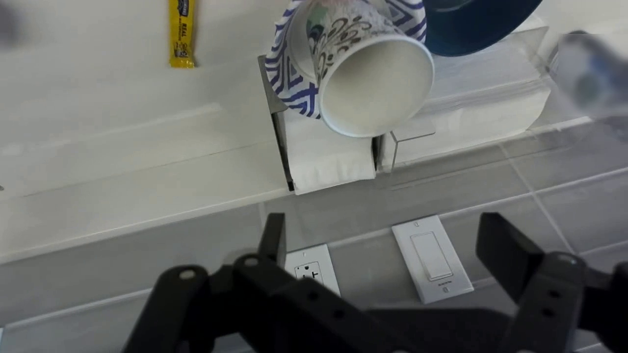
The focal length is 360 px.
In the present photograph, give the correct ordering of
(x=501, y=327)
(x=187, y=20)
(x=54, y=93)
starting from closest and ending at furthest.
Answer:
(x=501, y=327)
(x=187, y=20)
(x=54, y=93)

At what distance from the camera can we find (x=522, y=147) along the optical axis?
603 millimetres

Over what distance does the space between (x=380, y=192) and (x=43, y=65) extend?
47.9 cm

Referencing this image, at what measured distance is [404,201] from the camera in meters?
0.570

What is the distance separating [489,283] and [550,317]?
46.4cm

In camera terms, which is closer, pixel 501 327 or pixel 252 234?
pixel 501 327

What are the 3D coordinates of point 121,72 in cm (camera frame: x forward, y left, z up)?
(45.3, 24.5, 13.5)

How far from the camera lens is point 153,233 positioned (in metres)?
0.578

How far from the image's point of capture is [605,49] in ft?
1.745

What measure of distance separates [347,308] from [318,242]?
1.523ft

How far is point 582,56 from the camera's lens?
1.814 feet

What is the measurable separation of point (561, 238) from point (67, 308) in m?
0.723

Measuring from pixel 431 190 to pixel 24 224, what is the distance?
2.159 ft

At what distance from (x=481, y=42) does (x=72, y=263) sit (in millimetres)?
673

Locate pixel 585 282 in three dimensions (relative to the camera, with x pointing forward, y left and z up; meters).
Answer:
(0.106, -0.079, -0.030)

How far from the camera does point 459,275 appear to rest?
50.3cm

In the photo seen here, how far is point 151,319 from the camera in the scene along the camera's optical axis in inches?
3.52

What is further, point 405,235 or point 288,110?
point 405,235

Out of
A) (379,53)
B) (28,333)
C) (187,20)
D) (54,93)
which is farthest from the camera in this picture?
(28,333)

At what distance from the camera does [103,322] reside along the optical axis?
50.9 centimetres

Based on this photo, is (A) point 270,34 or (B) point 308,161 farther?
(B) point 308,161

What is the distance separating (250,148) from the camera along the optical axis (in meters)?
0.622

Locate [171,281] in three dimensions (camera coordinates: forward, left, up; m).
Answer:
(0.104, 0.042, -0.030)
